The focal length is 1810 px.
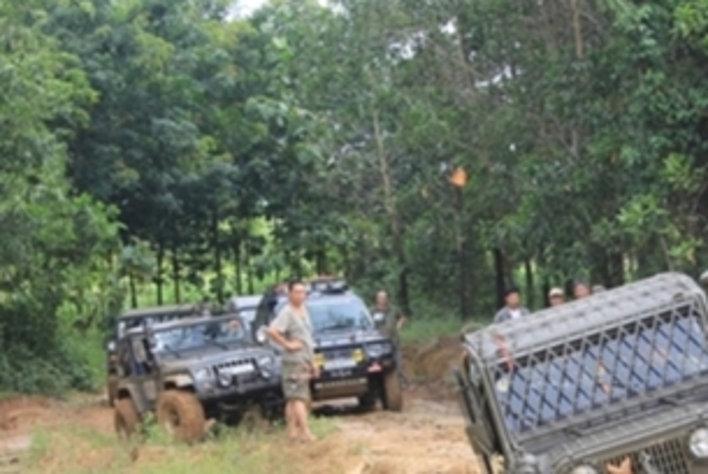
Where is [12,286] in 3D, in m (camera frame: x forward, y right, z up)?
(29.49, -5.38, -0.81)

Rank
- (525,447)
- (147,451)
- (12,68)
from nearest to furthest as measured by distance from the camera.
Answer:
(525,447) < (147,451) < (12,68)

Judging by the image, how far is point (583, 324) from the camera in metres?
10.4

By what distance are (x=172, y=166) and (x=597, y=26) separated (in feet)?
55.3

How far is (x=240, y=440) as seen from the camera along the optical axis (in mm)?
18408

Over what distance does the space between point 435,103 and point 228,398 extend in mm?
11895

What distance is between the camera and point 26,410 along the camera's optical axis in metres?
27.8

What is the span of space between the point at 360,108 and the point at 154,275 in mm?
10351

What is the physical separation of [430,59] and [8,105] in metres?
7.19

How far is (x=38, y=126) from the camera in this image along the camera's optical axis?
29.5 meters

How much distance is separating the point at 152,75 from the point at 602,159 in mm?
17598

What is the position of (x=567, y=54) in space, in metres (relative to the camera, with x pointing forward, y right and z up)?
(25.27, 2.98, 2.55)

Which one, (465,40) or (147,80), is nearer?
(465,40)

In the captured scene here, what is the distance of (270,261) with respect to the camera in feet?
144

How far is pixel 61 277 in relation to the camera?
31.4 m

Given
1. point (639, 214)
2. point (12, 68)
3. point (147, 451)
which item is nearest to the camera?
point (147, 451)

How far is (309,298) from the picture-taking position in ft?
73.7

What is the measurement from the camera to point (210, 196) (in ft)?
135

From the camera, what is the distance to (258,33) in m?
44.6

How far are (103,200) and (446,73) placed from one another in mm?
11475

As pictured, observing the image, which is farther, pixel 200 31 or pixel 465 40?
pixel 200 31

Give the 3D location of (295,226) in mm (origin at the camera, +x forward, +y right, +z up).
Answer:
(42288, -1323, 234)

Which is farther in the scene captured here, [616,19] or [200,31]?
[200,31]
